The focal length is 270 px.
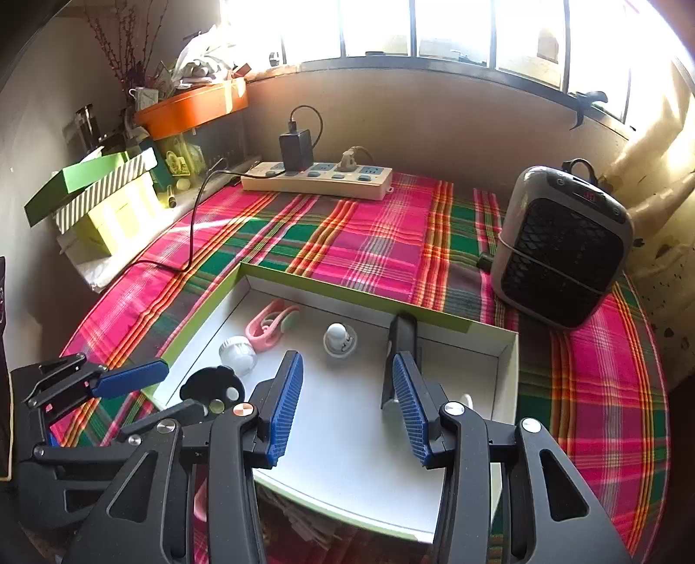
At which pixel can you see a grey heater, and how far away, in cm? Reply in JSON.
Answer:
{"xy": [564, 247], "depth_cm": 15.0}

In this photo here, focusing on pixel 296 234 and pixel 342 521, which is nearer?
pixel 342 521

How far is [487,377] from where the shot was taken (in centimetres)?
17.5

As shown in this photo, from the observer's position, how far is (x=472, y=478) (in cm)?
4.8

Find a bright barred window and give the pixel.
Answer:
(451,31)

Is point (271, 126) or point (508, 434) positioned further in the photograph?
point (271, 126)

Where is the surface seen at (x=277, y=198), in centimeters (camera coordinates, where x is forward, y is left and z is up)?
(39.2, 10.6, 14.4)

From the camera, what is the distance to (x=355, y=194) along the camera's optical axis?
0.365 meters

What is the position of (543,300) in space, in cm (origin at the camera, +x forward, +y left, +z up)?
(18.4, -17.0, -0.8)

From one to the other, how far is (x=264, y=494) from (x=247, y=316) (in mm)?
153

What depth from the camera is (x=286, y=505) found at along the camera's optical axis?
116 millimetres

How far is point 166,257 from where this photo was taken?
30.5 centimetres

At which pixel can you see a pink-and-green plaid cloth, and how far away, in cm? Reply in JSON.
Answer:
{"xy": [356, 242], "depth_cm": 29.3}

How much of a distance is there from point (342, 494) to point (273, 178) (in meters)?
0.423

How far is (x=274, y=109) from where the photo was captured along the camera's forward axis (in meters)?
0.478

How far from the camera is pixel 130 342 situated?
0.215 m

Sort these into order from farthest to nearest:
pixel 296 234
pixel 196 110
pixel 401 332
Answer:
pixel 196 110 → pixel 296 234 → pixel 401 332

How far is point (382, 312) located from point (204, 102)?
499 mm

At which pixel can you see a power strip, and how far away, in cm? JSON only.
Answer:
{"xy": [319, 178], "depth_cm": 37.5}

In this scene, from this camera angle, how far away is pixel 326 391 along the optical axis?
18.0 centimetres

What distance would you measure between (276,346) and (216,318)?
6.1cm
